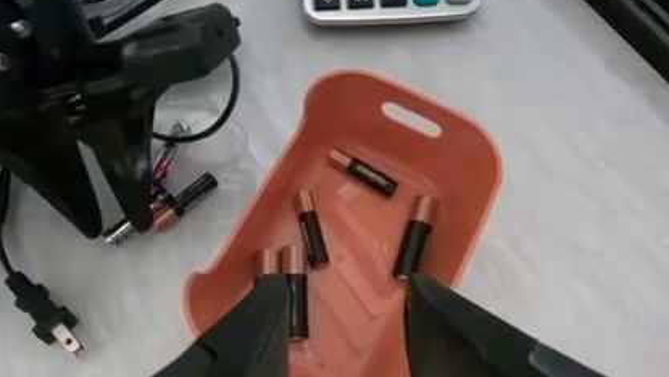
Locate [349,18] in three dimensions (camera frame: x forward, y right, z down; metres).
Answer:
(0.345, 0.009, -0.109)

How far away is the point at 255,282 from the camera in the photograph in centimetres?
27.5

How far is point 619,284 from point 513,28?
0.18m

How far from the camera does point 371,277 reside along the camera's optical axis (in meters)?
0.28

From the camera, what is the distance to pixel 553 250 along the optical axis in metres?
0.30

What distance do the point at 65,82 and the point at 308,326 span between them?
0.533 feet

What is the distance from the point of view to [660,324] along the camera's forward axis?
29.2 centimetres

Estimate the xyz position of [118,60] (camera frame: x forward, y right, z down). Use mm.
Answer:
(218, -90, -53)

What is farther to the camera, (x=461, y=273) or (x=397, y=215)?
(x=397, y=215)

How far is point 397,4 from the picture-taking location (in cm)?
34.8

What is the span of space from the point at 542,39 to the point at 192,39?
25.3 centimetres

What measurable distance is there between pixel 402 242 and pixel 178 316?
0.418 feet

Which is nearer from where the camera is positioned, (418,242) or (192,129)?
(418,242)

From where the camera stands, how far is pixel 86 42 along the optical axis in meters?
0.23

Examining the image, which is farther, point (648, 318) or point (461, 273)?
point (648, 318)

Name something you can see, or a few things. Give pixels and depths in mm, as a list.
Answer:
- orange tray (436, 200): 298 mm

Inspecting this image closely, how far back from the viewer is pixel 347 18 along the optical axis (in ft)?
1.13

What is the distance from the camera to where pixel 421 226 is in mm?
287
